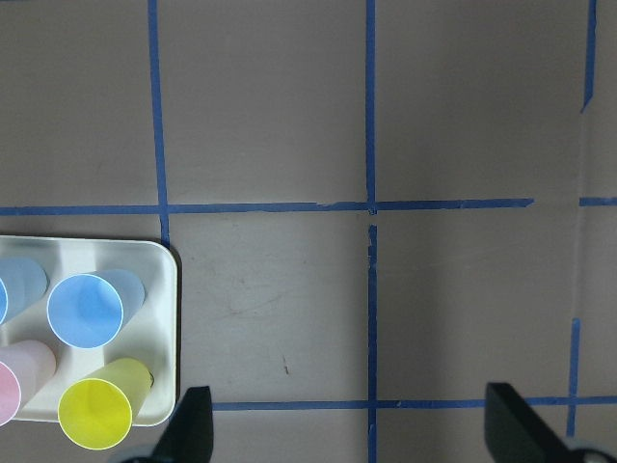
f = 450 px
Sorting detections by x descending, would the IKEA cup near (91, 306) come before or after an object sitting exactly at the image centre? After
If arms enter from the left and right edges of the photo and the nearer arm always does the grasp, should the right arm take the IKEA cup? No
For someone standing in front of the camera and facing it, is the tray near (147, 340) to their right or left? Right
